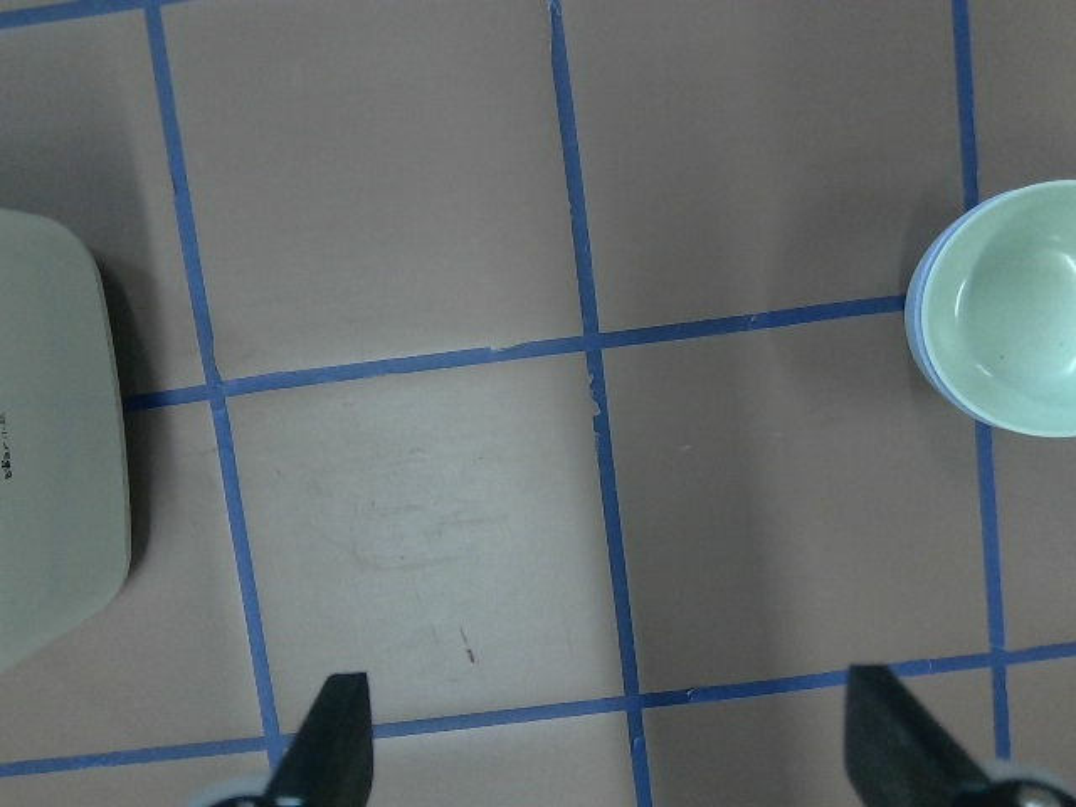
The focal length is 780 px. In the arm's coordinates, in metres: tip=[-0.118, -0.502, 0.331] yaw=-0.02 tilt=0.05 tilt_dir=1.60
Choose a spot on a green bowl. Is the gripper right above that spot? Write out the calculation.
Green bowl: pixel (1012, 303)
Going straight down, the gripper lands at: (568, 463)
Offset right in the image ≈ 0.277 m
Offset up in the image ≈ 0.096 m
Image right, in the arm's axes = (cos(yaw), sin(yaw)) = (cos(-0.02), sin(-0.02)) = (1.000, -0.020)
Image up, in the arm's axes = (-sin(yaw), cos(yaw)) = (0.020, 1.000)
Move = offset right × image right + offset up × image up = 0.277 × (1.000, -0.020) + 0.096 × (0.020, 1.000) = (0.279, 0.090) m
New position = tip + move = (-0.118, -0.502) + (0.279, 0.090) = (0.161, -0.412) m
Length of the move = √(0.279² + 0.090²) = 0.293 m
Lined up (within 0.02 m)? 0.293 ≥ 0.02, so no
